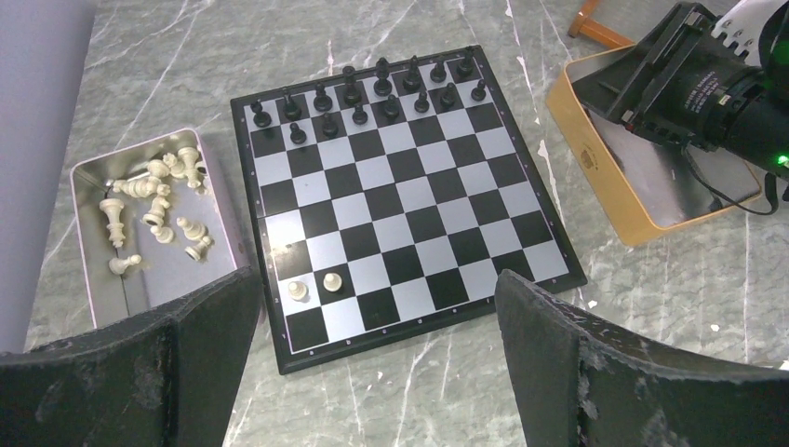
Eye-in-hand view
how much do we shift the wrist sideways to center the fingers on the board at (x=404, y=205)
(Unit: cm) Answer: Right by 1.5 centimeters
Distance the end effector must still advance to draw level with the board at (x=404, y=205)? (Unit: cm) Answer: 17.7 centimeters
